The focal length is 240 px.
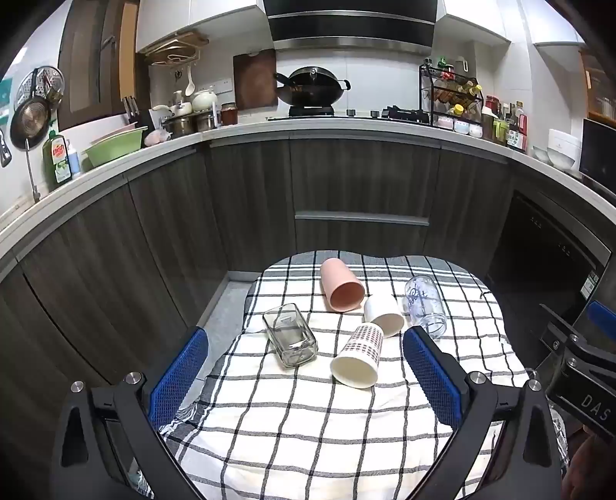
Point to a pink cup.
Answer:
(341, 285)

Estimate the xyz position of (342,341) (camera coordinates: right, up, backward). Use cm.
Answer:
(6.5, -14.4, -40.3)

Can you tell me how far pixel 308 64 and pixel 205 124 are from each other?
27.74 inches

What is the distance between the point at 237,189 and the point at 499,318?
1030mm

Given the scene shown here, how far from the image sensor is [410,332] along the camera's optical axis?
10.0 cm

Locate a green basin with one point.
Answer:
(116,146)

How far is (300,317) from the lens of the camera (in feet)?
1.263

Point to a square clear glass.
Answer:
(290,334)

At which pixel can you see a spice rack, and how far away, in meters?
(451, 96), 0.881 meters

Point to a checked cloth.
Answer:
(293, 423)

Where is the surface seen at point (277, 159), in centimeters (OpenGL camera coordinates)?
(-11.2, 40.2, -86.7)

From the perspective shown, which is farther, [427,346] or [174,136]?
[174,136]

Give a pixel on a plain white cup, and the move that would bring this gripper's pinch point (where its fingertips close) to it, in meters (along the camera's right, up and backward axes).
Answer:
(383, 314), offset (0.129, -0.052, -0.238)

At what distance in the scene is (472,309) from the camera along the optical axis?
426mm

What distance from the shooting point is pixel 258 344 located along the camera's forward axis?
40.1 cm

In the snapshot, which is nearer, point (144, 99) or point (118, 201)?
point (118, 201)

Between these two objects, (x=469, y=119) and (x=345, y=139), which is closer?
(x=345, y=139)

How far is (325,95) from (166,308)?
1091 mm

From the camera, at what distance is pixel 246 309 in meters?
0.476

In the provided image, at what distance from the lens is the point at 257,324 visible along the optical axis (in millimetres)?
441

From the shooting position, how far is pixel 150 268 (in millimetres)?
641

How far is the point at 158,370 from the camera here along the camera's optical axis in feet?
0.226

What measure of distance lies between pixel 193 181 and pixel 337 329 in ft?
2.618
